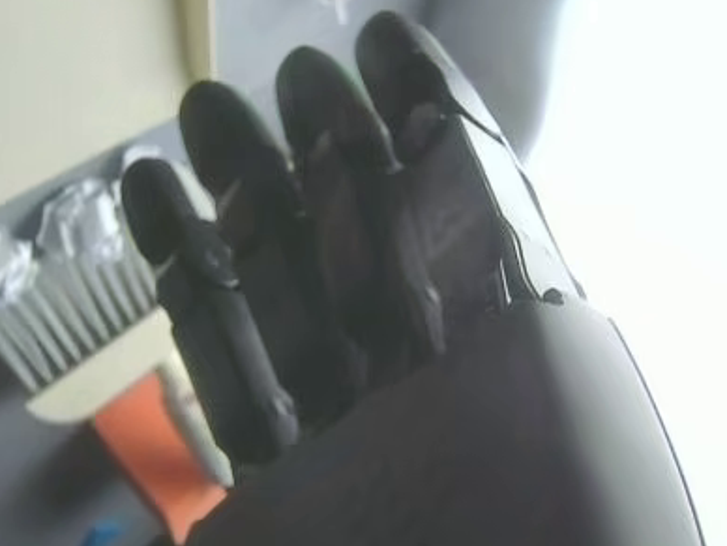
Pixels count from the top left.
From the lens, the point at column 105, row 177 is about 0.31 metres away.
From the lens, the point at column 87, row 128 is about 0.28 metres away.
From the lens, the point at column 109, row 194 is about 0.31 metres away.
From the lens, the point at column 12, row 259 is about 0.27 metres away.
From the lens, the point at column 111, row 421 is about 0.42 metres away.
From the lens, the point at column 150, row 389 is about 0.40 metres away.
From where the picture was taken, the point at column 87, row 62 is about 0.26 metres away.
